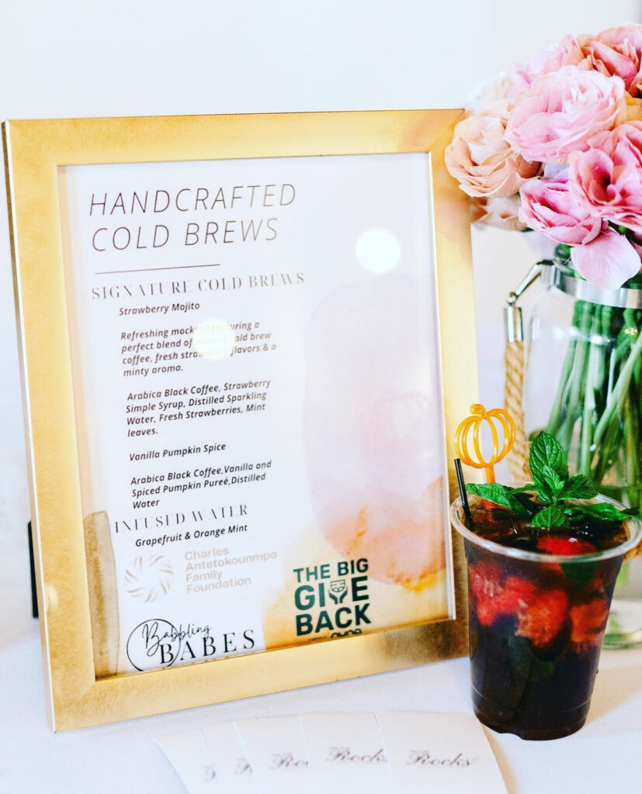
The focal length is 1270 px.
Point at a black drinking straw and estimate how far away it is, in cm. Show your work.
Location: (463, 489)
Edges: (456, 457), (471, 523)
Apparent size = sqrt((471 - 456)**2 + (523 - 457)**2) = 68 px
Real size ~ 3.5 cm
Depth = focal length * real size / apparent size = 1270 * 3.5 / 68 = 65.4 cm
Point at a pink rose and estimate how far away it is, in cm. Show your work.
Location: (564, 113)
Edges: (508, 142), (622, 84)
Apparent size = sqrt((622 - 508)**2 + (142 - 84)**2) = 128 px
Real size ~ 6.4 cm
Depth = focal length * real size / apparent size = 1270 * 6.4 / 128 = 63.5 cm
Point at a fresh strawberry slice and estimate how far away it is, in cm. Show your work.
Location: (565, 546)
Edges: (537, 543), (596, 549)
Apparent size = sqrt((596 - 537)**2 + (549 - 543)**2) = 59 px
Real size ~ 2.9 cm
Depth = focal length * real size / apparent size = 1270 * 2.9 / 59 = 62.4 cm
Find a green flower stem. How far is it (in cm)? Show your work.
Location: (590, 395)
Edges: (584, 474), (598, 307)
Apparent size = sqrt((598 - 584)**2 + (474 - 307)**2) = 168 px
Real size ~ 9.6 cm
Depth = focal length * real size / apparent size = 1270 * 9.6 / 168 = 72.6 cm
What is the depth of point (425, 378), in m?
0.706
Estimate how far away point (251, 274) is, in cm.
67.0
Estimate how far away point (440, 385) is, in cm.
70.7
